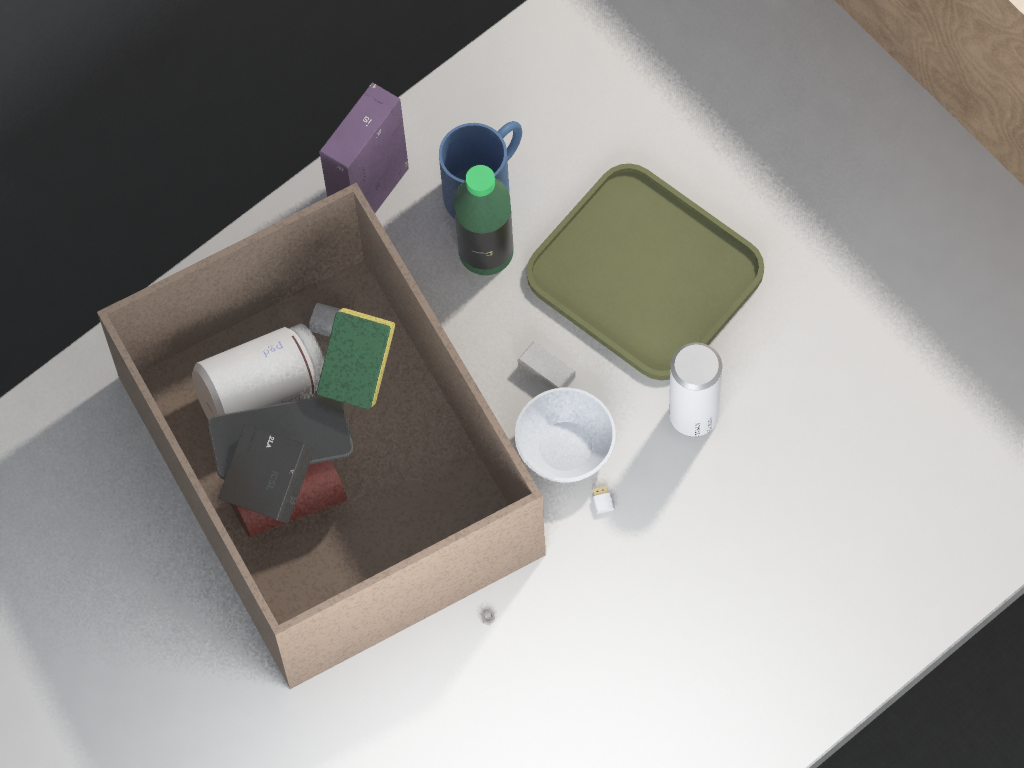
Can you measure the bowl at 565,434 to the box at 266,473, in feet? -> 1.1
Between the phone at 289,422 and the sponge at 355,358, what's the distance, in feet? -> 0.3
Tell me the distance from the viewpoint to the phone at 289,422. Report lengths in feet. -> 11.9
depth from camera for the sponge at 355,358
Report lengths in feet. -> 11.8
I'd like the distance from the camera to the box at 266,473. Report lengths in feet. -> 11.8
